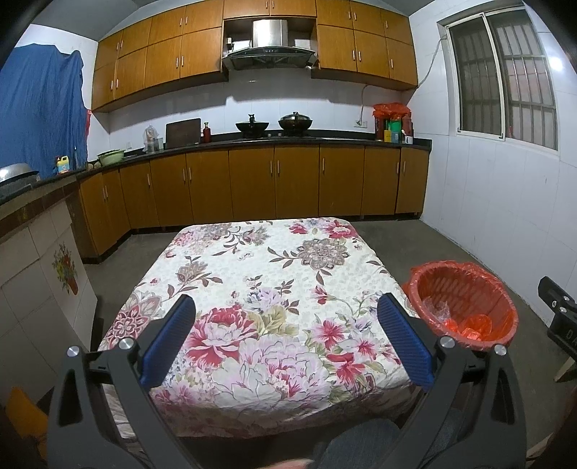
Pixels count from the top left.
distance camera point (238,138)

2.14 meters.

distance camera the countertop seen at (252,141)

1.67 meters.

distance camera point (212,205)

1.85 meters.

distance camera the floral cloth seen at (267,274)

0.45 meters.

